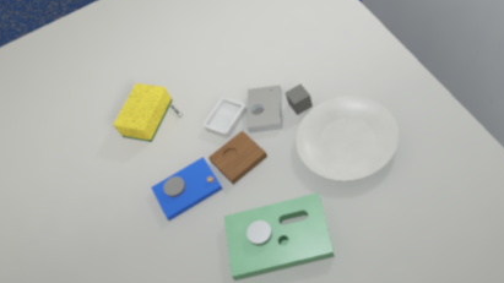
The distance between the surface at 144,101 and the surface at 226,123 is 6 in.
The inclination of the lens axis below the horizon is 53°.
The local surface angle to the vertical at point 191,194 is 88°.
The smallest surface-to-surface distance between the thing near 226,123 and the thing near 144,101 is 4 in.
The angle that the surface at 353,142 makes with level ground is 0°.
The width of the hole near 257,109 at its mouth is 1 in.
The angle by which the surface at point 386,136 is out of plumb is 68°.
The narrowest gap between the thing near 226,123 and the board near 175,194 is 2 in.
